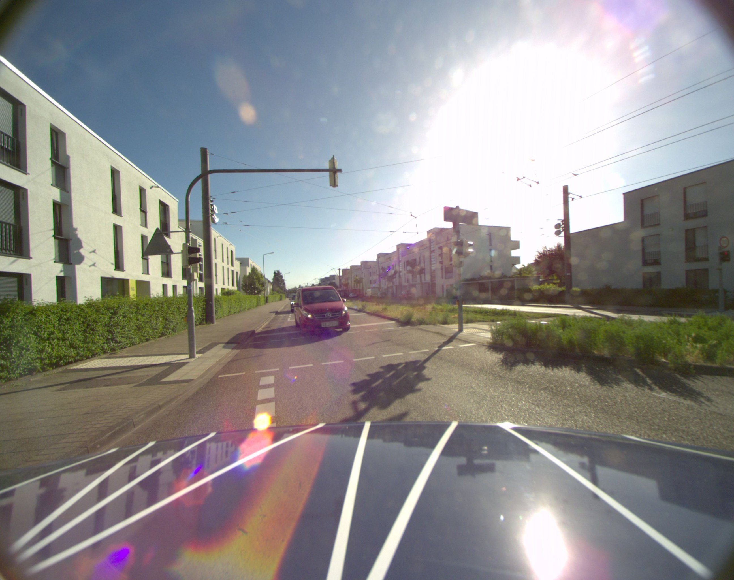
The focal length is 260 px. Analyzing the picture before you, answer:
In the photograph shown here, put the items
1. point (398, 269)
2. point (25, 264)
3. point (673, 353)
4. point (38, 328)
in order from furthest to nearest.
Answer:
point (398, 269), point (25, 264), point (38, 328), point (673, 353)

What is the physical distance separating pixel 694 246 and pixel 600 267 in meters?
5.64

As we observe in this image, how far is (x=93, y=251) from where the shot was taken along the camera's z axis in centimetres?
1144

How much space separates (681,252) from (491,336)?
22309mm

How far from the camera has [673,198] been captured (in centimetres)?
1842

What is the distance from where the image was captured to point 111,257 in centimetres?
1255

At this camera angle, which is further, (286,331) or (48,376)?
(286,331)

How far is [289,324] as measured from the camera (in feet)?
50.2

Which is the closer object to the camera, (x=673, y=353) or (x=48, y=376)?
(x=673, y=353)

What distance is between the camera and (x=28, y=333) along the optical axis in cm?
511

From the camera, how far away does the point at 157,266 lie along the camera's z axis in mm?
16685

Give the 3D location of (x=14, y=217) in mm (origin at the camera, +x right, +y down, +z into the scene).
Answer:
(-11551, -2472, 8418)

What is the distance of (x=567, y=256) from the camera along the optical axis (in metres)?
21.6

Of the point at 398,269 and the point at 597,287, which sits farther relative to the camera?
the point at 398,269

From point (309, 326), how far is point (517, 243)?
4869 cm

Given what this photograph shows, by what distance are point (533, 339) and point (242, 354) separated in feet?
26.3

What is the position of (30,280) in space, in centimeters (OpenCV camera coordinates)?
(-1140, -42, 870)

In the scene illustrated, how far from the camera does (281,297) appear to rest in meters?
63.0

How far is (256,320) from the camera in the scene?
16.9 m

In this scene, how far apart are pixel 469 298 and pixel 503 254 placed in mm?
14357

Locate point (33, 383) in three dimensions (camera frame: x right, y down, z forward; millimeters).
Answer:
(-6936, 1864, 5337)

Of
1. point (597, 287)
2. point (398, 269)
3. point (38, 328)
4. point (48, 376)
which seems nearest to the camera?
point (38, 328)

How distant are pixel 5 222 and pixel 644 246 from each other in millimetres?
35276
